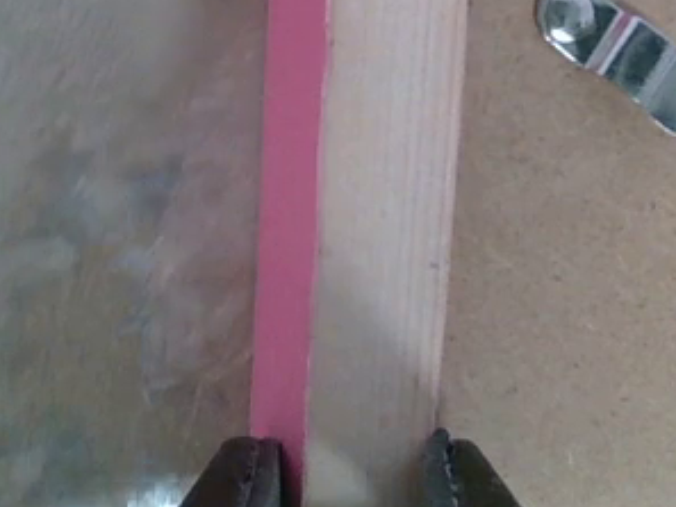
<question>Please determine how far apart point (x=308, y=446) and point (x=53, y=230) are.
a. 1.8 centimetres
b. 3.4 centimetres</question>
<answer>b</answer>
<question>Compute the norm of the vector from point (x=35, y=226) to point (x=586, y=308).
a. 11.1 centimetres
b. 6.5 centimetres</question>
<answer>b</answer>
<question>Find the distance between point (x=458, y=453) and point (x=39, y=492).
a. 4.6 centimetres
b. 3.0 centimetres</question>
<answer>a</answer>
